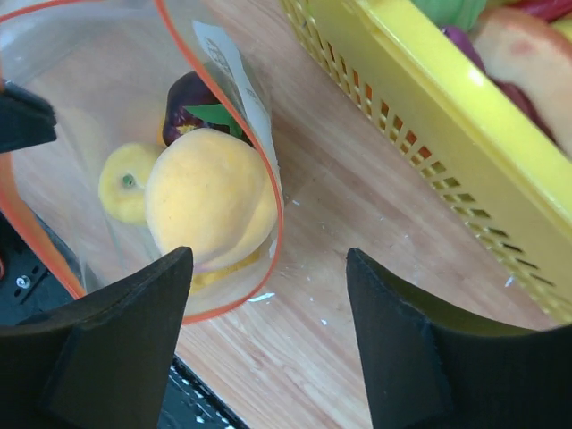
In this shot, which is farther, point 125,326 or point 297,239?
point 297,239

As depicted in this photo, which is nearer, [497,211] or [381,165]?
[497,211]

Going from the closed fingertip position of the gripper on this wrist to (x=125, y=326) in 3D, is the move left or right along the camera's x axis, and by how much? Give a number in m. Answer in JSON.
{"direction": "left", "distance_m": 0.034}

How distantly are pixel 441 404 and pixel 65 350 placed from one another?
72mm

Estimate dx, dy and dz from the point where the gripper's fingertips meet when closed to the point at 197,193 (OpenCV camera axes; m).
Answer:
(-0.037, -0.029, 0.029)

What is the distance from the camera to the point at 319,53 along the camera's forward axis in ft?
1.04

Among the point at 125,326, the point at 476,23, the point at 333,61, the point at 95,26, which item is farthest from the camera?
the point at 95,26

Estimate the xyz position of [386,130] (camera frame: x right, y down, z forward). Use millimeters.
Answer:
(93, -74, 312)

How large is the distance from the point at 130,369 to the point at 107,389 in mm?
12

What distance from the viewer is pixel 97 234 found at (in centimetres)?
39.8

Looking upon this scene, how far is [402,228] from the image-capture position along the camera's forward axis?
0.35 meters

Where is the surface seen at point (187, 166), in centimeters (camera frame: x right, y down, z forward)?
(-5.0, -2.4, 18.1)

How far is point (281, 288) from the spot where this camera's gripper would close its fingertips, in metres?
0.22

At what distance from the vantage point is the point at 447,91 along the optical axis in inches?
4.92

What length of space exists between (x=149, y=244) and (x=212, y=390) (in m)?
0.17

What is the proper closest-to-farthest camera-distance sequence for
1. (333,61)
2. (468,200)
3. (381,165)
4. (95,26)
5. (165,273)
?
(165,273), (468,200), (333,61), (381,165), (95,26)

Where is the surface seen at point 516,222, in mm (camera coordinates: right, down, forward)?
(143, 7, 212)

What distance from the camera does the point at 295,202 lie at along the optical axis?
36.4 cm

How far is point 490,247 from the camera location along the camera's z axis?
31.3 centimetres

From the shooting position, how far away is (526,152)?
11.9 centimetres

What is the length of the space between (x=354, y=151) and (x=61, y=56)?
364mm

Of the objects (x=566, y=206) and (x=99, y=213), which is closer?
(x=566, y=206)

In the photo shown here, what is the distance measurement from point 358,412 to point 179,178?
304 mm

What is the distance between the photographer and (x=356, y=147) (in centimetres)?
35.7

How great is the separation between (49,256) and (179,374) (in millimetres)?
260

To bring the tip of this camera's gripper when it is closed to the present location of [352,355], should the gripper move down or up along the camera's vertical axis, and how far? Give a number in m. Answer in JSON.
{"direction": "down", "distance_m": 0.125}

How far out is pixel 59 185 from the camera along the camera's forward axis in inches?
16.09
